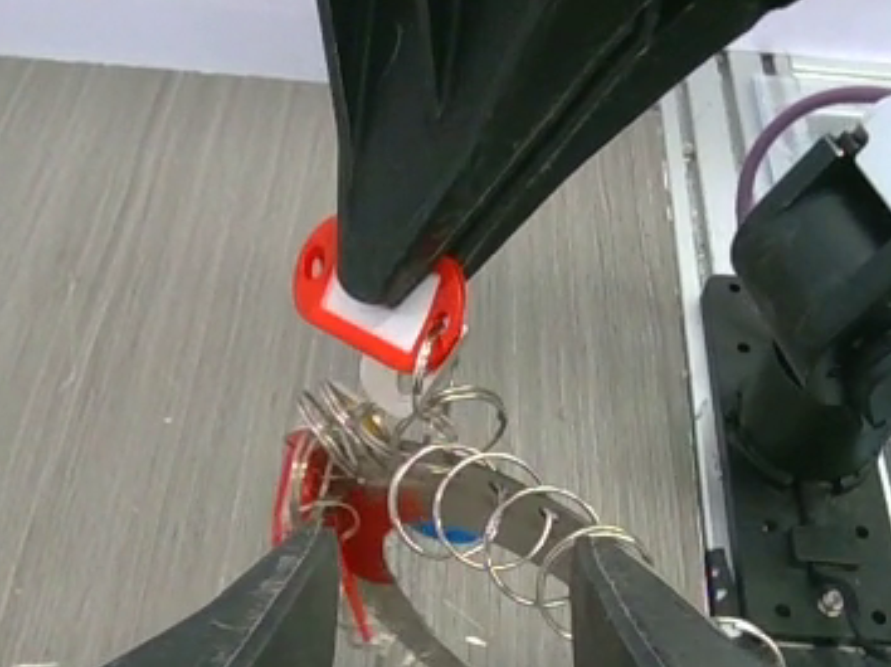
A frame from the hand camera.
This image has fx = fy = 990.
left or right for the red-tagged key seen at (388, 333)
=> That's left.
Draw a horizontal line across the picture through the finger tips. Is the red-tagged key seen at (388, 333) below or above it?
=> In the picture, the red-tagged key seen at (388, 333) is above the finger tips.
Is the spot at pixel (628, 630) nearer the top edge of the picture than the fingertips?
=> No.
